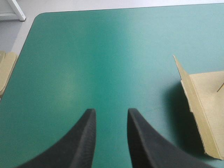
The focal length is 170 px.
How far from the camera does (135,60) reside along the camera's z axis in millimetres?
437

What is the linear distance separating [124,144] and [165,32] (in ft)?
1.036

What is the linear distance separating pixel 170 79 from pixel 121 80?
4.40 inches

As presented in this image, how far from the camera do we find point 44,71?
1.469ft

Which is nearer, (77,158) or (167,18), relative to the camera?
(77,158)

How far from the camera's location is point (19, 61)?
47.4 cm

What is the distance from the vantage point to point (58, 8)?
1790 mm

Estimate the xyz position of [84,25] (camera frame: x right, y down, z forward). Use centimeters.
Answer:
(-8.0, -15.3, 52.8)

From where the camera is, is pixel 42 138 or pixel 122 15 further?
pixel 122 15

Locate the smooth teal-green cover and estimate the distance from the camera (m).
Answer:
[105, 53], 0.461 m

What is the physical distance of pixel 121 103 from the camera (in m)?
0.378

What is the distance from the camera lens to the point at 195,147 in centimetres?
31.8

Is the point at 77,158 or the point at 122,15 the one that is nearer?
the point at 77,158

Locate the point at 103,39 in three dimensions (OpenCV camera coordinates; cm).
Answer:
(-2.1, -10.1, 48.7)

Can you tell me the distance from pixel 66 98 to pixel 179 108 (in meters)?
0.246

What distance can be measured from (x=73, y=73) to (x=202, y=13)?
404mm

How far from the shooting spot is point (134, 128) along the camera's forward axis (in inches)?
3.57

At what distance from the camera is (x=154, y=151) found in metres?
0.068
